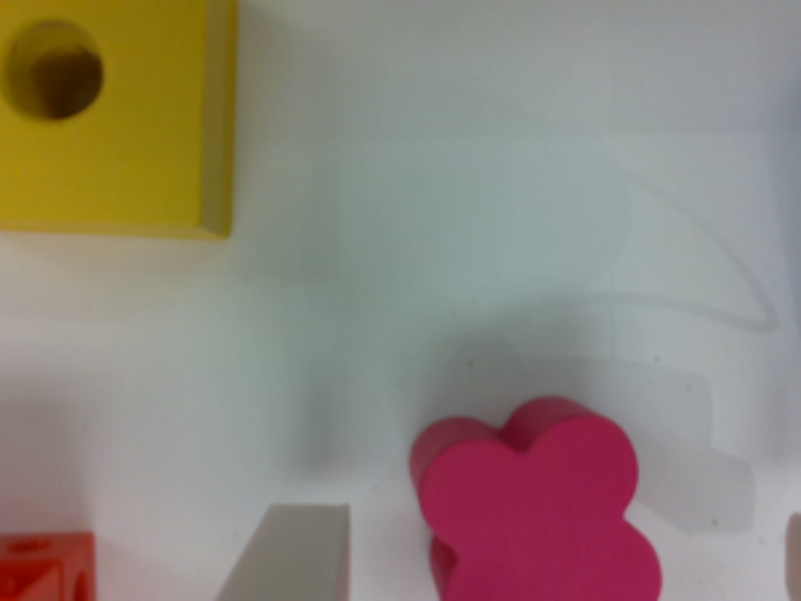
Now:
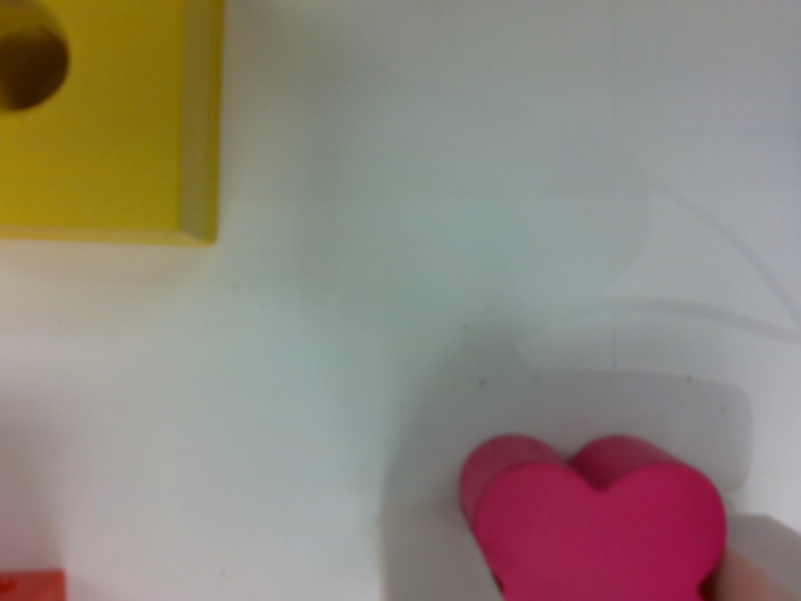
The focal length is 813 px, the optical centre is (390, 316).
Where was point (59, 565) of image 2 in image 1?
[89, 527]
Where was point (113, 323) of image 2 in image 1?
[137, 309]
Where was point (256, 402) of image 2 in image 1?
[266, 382]
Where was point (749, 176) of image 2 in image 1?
[714, 179]
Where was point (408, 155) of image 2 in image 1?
[404, 158]
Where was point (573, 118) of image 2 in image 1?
[554, 125]
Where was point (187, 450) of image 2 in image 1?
[204, 425]
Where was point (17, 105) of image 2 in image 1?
[55, 114]
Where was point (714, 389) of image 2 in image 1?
[681, 372]
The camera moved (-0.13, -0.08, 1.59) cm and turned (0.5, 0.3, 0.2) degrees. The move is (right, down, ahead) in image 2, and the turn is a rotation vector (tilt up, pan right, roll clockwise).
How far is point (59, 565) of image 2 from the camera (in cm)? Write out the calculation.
Match in image 1: (89, 527)
Lens distortion: small
Without the rotation = (89, 527) rotated by (-0.5, -0.3, -0.2) degrees = (84, 536)
Shift in y = 536 - 565 = -29 px
Pixels from centre = 536 - 316 = 220 px
Depth = (focal length * move down - pixels from centre * move ahead) / shift = (813 * (-0.08) - 220 * 1.59) / (-29) = (-65.04 - 349.8) / (-29) = -414.84 / (-29) = 14.3 cm
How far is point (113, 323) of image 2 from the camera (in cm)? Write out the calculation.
Match in image 1: (137, 309)
Lens distortion: small
Without the rotation = (137, 309) rotated by (-0.5, -0.3, -0.2) degrees = (132, 317)
Shift in x = 132 - 113 = 19 px
Pixels from centre = 132 - 390 = -258 px
Depth = (focal length * move right - pixels from centre * move ahead) / shift = (813 * (-0.13) - (-258) * 1.59) / 19 = (-105.69 - (-410.22)) / 19 = 304.53 / 19 = 16.0 cm
